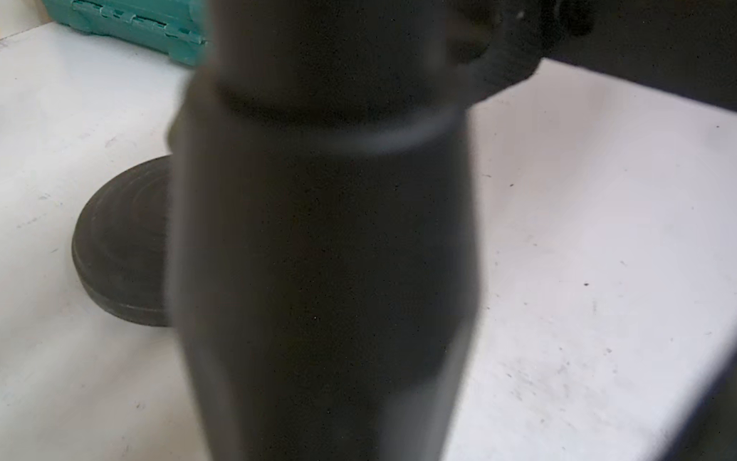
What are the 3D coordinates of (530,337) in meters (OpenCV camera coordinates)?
(0.071, 0.045, 0.216)

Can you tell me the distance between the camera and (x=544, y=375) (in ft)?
0.665

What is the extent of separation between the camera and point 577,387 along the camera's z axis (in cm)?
20.0

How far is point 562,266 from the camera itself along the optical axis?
0.822 feet

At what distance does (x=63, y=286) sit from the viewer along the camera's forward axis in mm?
215

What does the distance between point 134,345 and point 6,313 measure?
0.213 feet

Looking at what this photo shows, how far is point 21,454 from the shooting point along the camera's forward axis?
15.9cm

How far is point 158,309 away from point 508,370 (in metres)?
0.150

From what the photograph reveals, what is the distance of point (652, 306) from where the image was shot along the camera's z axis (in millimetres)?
235

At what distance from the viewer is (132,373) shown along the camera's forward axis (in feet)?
0.611

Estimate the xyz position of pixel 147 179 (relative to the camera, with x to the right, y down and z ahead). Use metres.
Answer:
(-0.117, -0.025, 0.244)

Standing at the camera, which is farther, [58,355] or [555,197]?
[555,197]

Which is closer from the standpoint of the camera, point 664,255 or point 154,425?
point 154,425

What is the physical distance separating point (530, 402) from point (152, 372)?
0.501 feet

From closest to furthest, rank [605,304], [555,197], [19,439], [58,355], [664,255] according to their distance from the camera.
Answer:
[19,439] → [58,355] → [605,304] → [664,255] → [555,197]

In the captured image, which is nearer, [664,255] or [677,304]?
[677,304]

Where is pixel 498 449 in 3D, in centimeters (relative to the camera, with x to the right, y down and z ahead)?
(4.7, 7.6, 17.8)

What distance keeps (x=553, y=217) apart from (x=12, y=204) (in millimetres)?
305

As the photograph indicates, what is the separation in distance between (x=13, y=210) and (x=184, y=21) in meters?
0.187

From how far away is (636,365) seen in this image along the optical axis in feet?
0.688

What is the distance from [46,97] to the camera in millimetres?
339

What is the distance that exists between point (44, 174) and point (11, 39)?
22.7 centimetres

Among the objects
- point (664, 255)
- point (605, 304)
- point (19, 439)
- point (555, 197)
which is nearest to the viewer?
point (19, 439)
